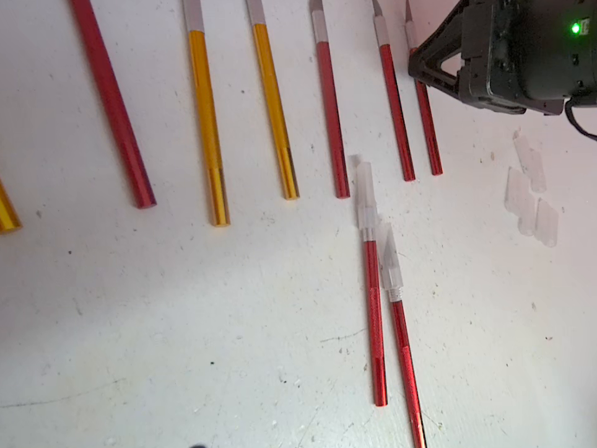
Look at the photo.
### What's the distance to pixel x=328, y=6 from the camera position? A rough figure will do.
The camera is 29 centimetres from pixel x=328, y=6.

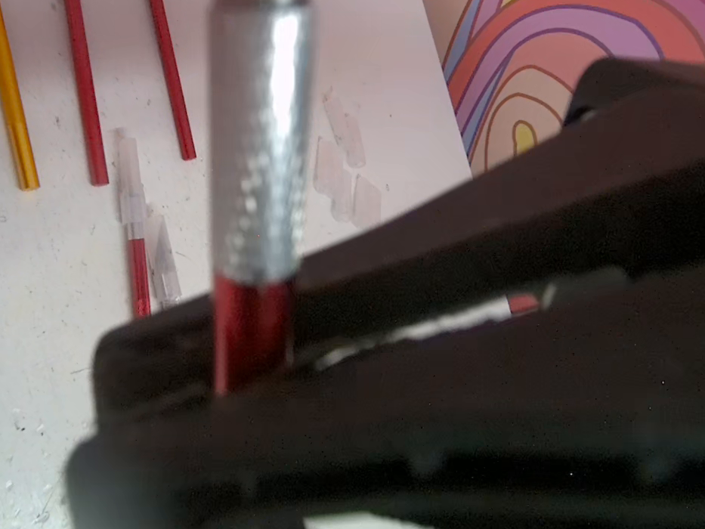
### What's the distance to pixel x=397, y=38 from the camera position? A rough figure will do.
The camera is 53 centimetres from pixel x=397, y=38.

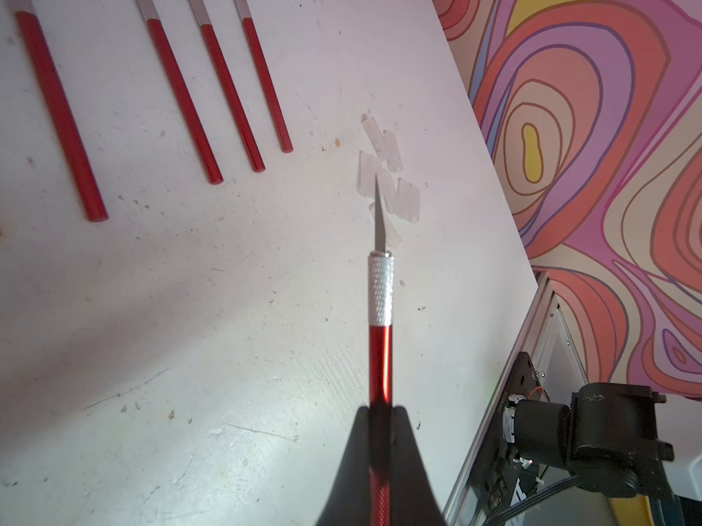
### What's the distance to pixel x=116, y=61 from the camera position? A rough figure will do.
The camera is 17 centimetres from pixel x=116, y=61.

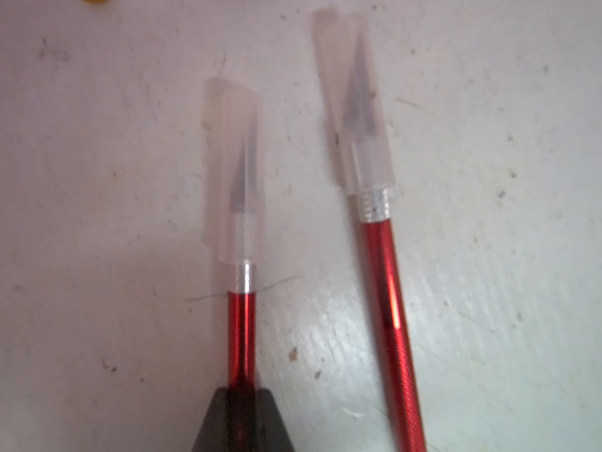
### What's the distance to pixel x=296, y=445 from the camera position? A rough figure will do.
The camera is 10 centimetres from pixel x=296, y=445.

